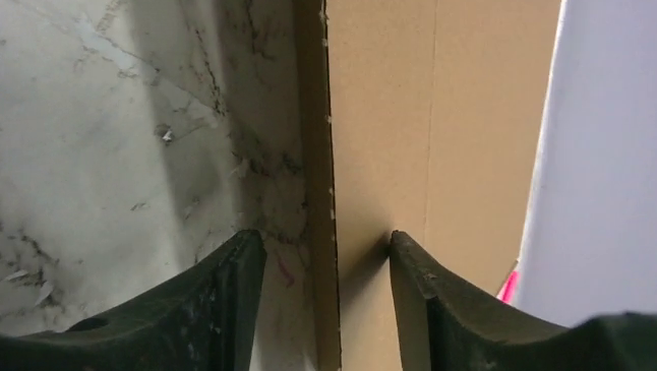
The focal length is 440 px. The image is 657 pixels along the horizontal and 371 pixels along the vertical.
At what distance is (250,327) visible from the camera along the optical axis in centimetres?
12.6

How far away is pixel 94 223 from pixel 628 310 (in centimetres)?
77.6

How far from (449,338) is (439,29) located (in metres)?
0.112

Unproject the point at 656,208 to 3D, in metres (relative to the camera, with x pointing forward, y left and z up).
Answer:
(0.587, -0.450, -0.032)

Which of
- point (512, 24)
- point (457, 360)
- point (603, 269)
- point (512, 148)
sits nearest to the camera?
point (457, 360)

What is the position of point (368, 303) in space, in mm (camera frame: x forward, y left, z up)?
(152, -14, -41)

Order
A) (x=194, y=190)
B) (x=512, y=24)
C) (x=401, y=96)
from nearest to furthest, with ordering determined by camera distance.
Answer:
(x=401, y=96), (x=194, y=190), (x=512, y=24)

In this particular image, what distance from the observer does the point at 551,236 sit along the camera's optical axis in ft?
2.289

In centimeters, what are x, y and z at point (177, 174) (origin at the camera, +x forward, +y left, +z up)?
(15.2, 5.1, 0.4)

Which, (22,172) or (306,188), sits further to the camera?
(306,188)

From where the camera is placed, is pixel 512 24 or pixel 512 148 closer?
pixel 512 24

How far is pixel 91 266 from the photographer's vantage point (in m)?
0.135

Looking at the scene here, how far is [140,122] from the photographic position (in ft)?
0.450

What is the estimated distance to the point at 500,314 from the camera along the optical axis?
0.249ft

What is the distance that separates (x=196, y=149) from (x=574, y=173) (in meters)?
0.633

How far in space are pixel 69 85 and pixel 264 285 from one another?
0.117m

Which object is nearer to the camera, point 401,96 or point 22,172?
point 22,172

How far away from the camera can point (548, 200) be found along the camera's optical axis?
679mm

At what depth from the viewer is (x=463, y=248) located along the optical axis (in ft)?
0.705

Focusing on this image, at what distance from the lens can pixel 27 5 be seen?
4.22 inches

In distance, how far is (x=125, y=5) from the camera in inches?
4.92

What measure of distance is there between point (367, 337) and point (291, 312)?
0.076m

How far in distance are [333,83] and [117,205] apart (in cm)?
7.8
